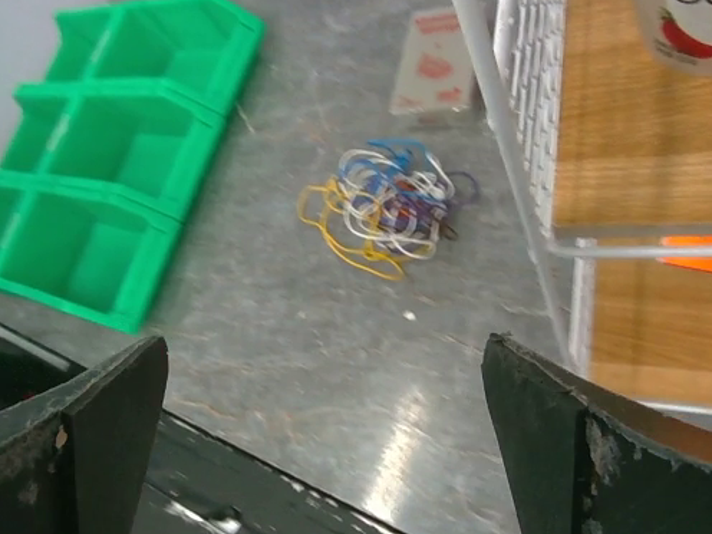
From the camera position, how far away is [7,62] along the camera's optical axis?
2.573 feet

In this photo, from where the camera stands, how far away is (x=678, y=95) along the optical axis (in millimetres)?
163

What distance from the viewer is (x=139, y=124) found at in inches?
25.04

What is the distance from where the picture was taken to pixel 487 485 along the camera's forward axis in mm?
378

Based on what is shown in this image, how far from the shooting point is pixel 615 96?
0.568 feet

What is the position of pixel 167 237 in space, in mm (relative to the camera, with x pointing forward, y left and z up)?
(542, 185, 29)

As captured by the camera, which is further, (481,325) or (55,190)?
(55,190)

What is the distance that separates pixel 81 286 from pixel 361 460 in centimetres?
39.2

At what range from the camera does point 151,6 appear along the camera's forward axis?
2.054 ft

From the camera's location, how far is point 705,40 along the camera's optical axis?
0.149 meters

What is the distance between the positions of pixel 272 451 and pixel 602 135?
1.204 feet

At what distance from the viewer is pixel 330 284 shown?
48.5 cm

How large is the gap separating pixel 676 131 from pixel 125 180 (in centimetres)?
61.1

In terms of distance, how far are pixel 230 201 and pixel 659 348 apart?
401 mm

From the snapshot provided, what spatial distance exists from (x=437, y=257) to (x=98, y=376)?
0.363 m

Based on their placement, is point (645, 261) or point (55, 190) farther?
point (55, 190)

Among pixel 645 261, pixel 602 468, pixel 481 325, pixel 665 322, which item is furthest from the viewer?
pixel 481 325

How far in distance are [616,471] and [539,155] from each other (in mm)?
118

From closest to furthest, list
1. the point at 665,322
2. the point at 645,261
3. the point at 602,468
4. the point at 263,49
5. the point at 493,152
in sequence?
the point at 602,468 < the point at 665,322 < the point at 645,261 < the point at 493,152 < the point at 263,49

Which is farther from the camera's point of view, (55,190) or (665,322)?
(55,190)

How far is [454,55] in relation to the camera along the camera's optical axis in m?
0.484

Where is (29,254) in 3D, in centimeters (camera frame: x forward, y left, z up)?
(58.9, 35.4, 1.3)

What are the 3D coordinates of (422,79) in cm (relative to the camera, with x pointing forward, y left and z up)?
(48.8, -5.7, 16.1)
